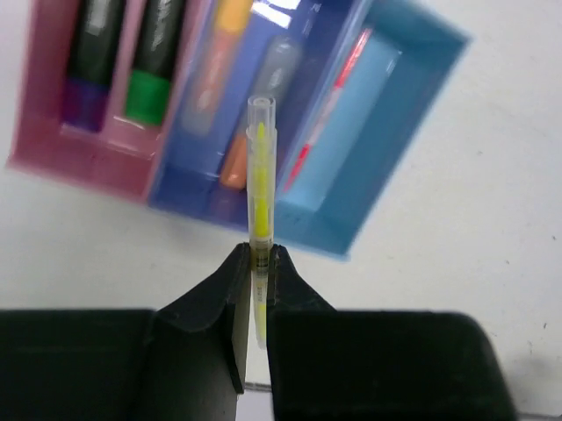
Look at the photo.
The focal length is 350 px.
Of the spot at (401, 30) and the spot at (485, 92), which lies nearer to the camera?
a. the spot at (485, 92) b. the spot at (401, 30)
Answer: b. the spot at (401, 30)
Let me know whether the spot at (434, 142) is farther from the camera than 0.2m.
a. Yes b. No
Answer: a. Yes
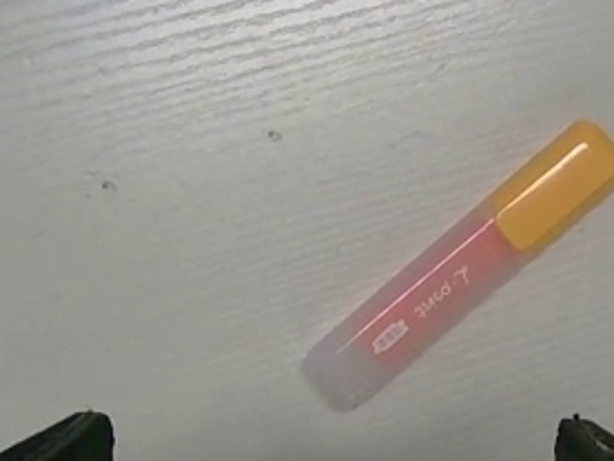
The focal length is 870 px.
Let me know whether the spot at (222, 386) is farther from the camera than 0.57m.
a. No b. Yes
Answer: a. No
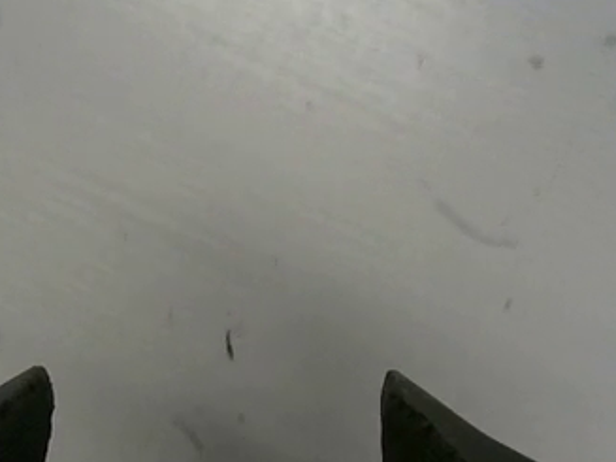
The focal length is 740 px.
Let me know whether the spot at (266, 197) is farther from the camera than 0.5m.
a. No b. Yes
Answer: a. No
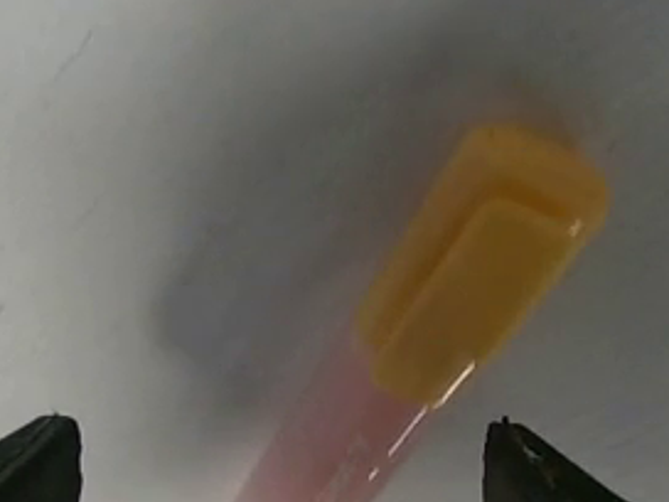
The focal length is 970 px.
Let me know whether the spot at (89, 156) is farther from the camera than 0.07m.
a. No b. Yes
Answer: b. Yes
